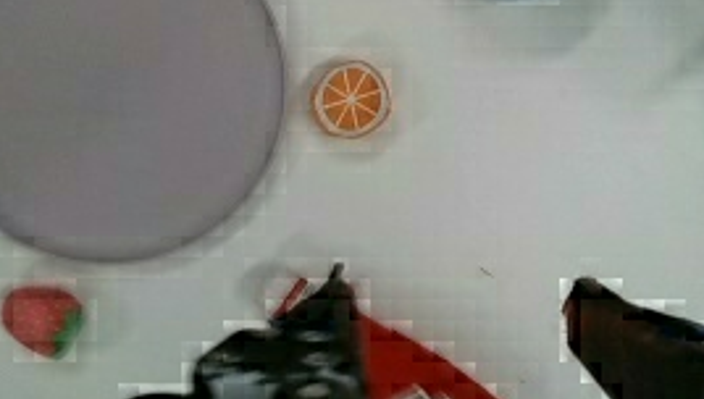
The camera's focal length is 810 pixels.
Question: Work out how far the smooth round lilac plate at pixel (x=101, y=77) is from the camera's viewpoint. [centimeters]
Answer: 55.7 cm, roughly.

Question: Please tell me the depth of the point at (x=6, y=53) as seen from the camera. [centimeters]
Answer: 54.7 cm, roughly.

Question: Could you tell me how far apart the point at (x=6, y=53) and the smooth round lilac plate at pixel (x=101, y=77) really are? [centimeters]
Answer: I'd say 6.6 cm.

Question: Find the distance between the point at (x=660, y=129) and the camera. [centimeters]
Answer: Maybe 60.1 cm.

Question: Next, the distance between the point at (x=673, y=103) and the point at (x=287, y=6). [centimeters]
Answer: Roughly 28.8 cm in a straight line.

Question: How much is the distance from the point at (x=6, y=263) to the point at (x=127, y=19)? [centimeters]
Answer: ~19.6 cm

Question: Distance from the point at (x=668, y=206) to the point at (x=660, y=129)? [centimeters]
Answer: Looks like 5.6 cm.

